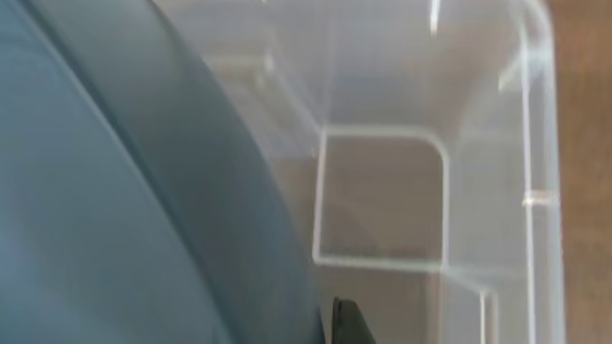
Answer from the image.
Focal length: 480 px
Of the spot at column 230, row 17 and the spot at column 566, row 101, the more remote from the camera is the spot at column 566, row 101.
From the viewpoint of this photo, the spot at column 608, row 341 is 9.3 inches away.
Relative to the camera, the spot at column 560, row 113 sits at a depth of 10.3 inches.
The spot at column 290, row 97 is at a depth of 9.9 inches.
The spot at column 339, row 169 sits 10.9 inches from the camera.
